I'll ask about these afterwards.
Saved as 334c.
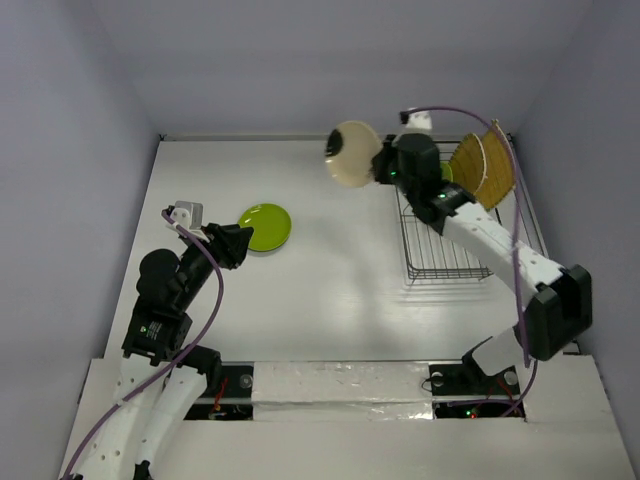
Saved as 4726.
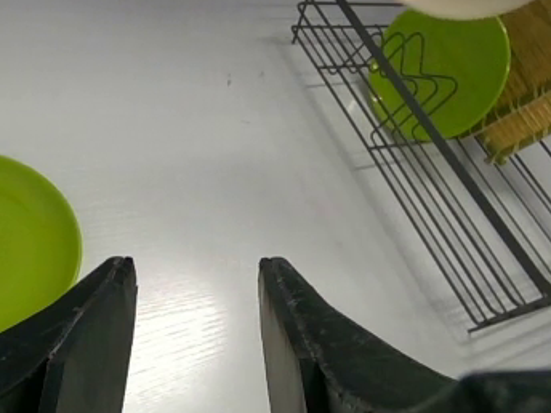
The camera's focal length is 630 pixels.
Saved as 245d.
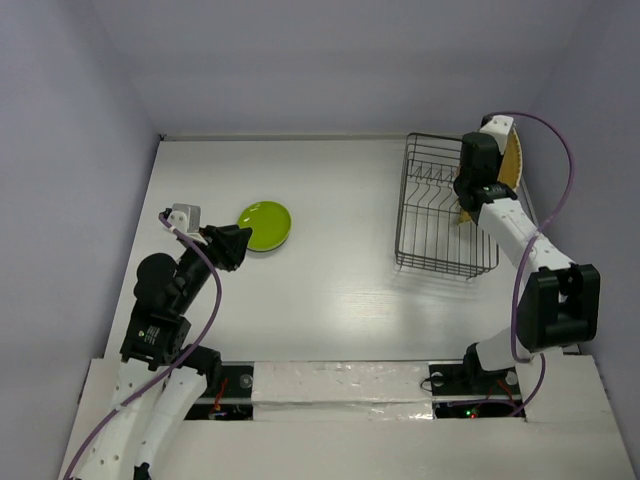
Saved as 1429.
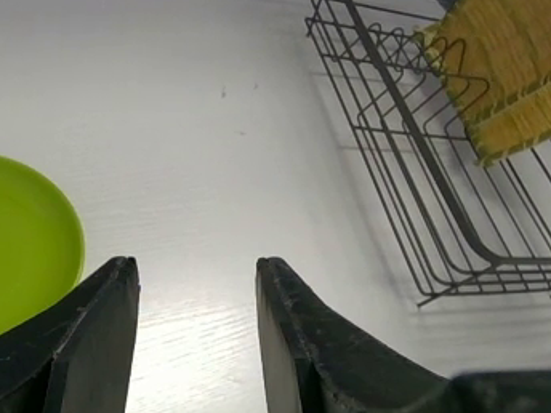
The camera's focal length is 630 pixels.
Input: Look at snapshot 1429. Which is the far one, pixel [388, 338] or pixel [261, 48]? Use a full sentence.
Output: Comparing pixel [388, 338] with pixel [261, 48], the object at greater depth is pixel [261, 48].
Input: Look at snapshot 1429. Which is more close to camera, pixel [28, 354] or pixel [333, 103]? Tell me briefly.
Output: Depth-wise, of pixel [28, 354] and pixel [333, 103], the nearer is pixel [28, 354].
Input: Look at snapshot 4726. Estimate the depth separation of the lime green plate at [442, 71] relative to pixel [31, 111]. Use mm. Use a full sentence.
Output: Depth-wise, the lime green plate at [442, 71] exceeds pixel [31, 111] by 146 millimeters.
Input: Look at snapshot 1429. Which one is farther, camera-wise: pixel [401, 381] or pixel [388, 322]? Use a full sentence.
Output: Depth comparison of pixel [401, 381] and pixel [388, 322]: the farther is pixel [388, 322].
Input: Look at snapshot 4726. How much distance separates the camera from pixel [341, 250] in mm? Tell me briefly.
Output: The camera depth at pixel [341, 250] is 553 millimeters.
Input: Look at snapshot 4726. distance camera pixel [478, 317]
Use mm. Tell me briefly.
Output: Pixel [478, 317] lies at roughly 580 millimeters from the camera.
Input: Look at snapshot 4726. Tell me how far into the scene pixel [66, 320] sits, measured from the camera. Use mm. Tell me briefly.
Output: Looking through the camera, pixel [66, 320] is about 97 millimeters away.
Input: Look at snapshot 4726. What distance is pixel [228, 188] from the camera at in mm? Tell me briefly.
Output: The camera's distance to pixel [228, 188] comes out to 538 millimeters.
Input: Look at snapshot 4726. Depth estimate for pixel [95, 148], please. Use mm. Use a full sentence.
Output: The estimated depth of pixel [95, 148] from the camera is 500 millimeters.
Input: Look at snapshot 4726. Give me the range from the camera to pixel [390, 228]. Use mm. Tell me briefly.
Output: The distance between the lens and pixel [390, 228] is 595 millimeters.
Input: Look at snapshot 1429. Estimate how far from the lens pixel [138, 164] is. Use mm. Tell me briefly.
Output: The distance between the lens and pixel [138, 164] is 523 millimeters.
